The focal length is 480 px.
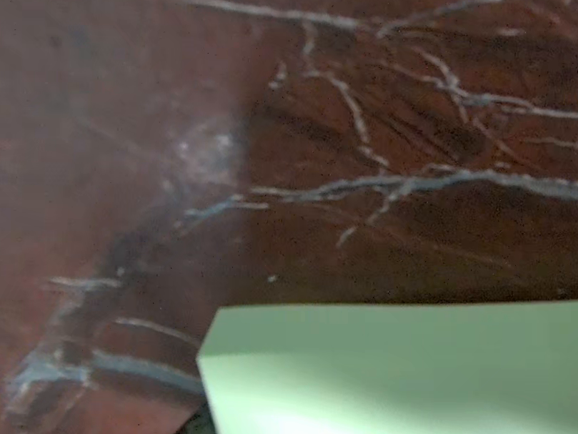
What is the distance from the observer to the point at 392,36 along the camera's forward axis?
6.5 centimetres

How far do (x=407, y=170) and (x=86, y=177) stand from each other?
51 mm

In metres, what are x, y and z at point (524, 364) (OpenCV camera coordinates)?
(0.037, 0.022, 0.074)

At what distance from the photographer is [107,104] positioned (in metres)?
0.081

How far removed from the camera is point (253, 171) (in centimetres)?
8.2

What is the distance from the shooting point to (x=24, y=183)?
0.092m

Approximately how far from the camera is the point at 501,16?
5.9 cm

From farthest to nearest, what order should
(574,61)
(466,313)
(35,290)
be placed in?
(35,290) > (466,313) > (574,61)

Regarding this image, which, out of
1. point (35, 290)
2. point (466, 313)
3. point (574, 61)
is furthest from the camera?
point (35, 290)

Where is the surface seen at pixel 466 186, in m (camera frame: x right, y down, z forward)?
(0.028, -0.004, 0.074)

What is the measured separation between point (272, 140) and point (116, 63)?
0.024 m

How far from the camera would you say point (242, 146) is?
80mm

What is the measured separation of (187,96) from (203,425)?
53 millimetres

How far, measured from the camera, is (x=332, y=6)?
0.213ft

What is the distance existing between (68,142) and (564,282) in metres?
0.085

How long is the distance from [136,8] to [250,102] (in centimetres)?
1.9

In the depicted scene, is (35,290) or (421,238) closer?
(421,238)

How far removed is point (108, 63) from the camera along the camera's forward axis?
0.078 meters

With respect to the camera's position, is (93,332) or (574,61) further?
(93,332)

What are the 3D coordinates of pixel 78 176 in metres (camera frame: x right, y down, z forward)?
(-0.032, -0.007, 0.089)

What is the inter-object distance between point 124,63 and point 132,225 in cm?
2.6

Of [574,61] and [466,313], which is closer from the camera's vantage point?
[574,61]

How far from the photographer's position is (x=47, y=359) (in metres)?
0.113
